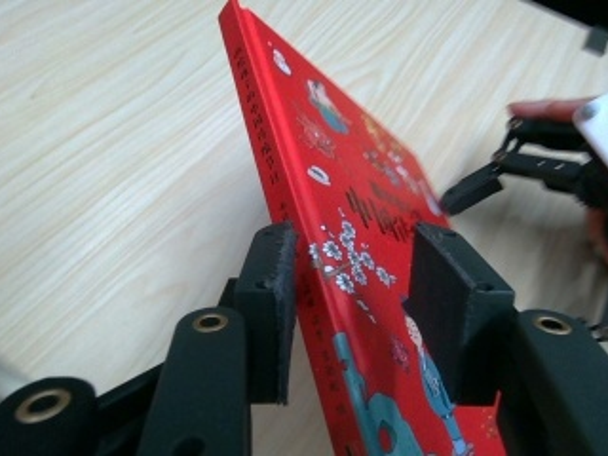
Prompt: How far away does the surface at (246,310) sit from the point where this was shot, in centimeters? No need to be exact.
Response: 7

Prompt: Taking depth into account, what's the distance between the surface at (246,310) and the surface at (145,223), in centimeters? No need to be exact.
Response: 20

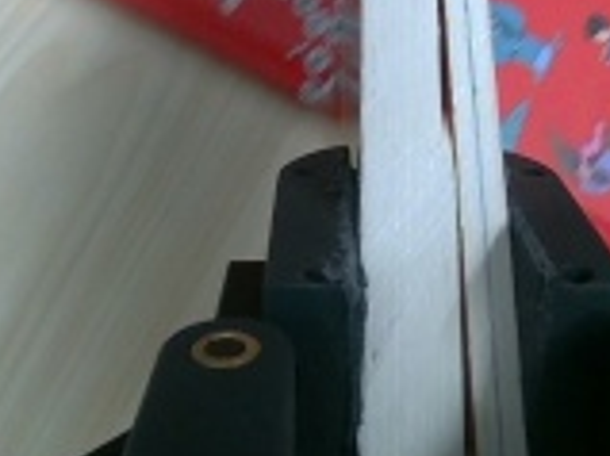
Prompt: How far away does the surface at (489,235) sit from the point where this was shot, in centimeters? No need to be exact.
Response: 9

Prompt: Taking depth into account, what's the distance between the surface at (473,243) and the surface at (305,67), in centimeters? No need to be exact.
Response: 15

